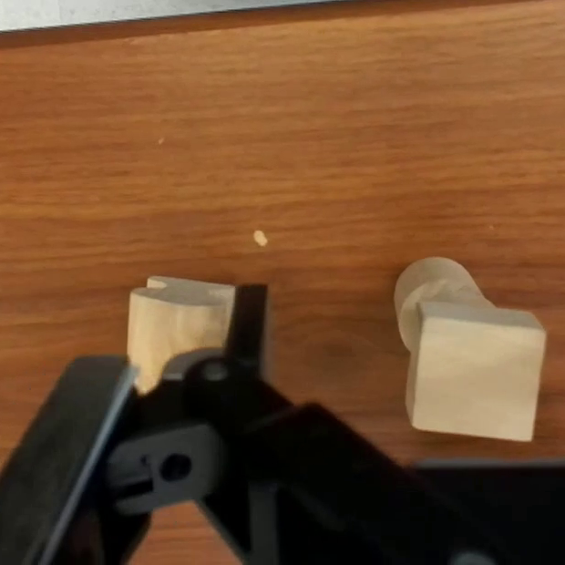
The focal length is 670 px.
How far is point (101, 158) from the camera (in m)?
0.24
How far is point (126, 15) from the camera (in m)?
0.98
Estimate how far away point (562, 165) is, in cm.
22.9
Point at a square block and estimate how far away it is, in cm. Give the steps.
Position in the image: (474, 374)
Opposite edges: (411, 363), (539, 377)
Apparent span = sqrt((539 - 411)^2 + (377 - 363)^2) = 129 px
Physical span ≈ 3.3 cm
Depth = focal length * physical span / apparent span = 670 * 3.3 / 129 = 17.1 cm
